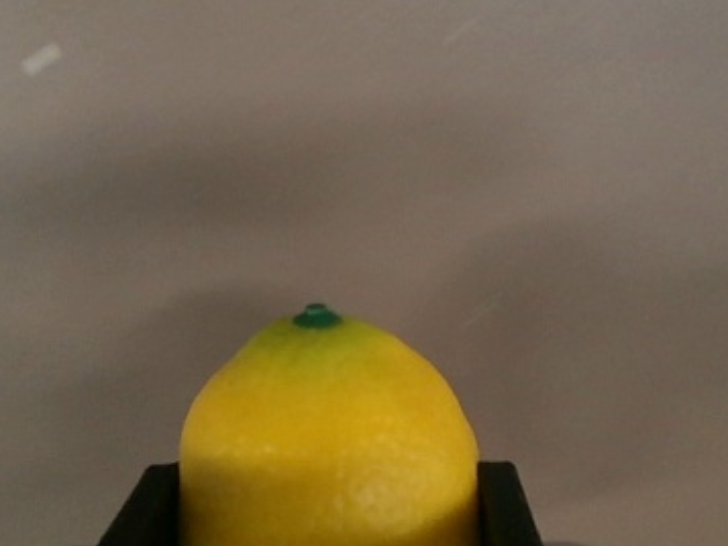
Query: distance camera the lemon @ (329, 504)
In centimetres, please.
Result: 13.3
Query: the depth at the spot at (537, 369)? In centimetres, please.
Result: 24.4
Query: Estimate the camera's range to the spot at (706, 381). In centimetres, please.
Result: 24.2
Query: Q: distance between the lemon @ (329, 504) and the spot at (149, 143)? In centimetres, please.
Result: 13.6
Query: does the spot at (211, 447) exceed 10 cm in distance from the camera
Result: yes
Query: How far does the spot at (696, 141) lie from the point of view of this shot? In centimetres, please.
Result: 22.0
